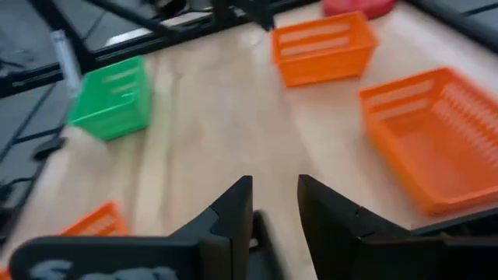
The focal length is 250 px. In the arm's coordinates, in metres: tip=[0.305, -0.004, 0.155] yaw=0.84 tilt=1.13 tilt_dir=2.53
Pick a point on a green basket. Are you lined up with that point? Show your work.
Green basket: at (114, 120)
Going straight down, the gripper lands: below the image
Offset right in the image ~ -0.259 m
Offset up in the image ~ 0.232 m
Image right, in the arm's axes = (cos(yaw), sin(yaw)) = (cos(0.84), sin(0.84)) = (0.667, 0.745)
Image up, in the arm's axes = (-sin(yaw), cos(yaw)) = (-0.745, 0.667)
Move = offset right * image right + offset up * image up = -0.259 * (0.667, 0.745) + 0.232 * (-0.745, 0.667) = (-0.346, -0.038) m
Goal = tip + move = (0.305, -0.004) + (-0.346, -0.038) = (-0.041, -0.042) m
Length of the move = sqrt((-0.346)**2 + (-0.038)**2) = 0.348 m
Lined up (within 0.02 m)? 0.348 >= 0.02, so no
